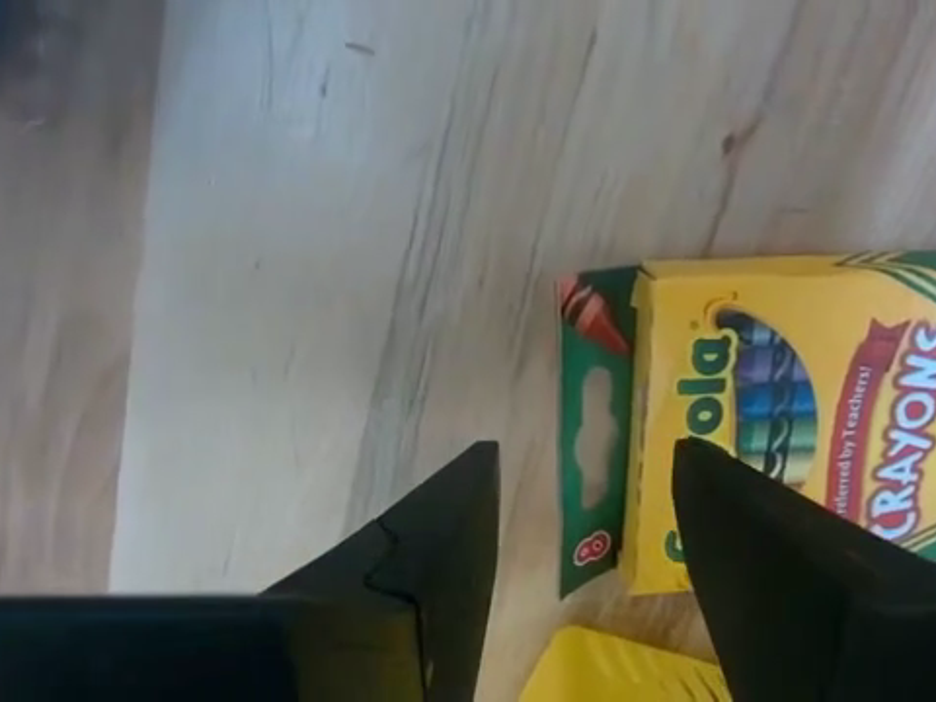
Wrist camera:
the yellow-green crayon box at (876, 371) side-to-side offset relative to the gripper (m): 0.057 right
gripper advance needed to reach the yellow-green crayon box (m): 0.019
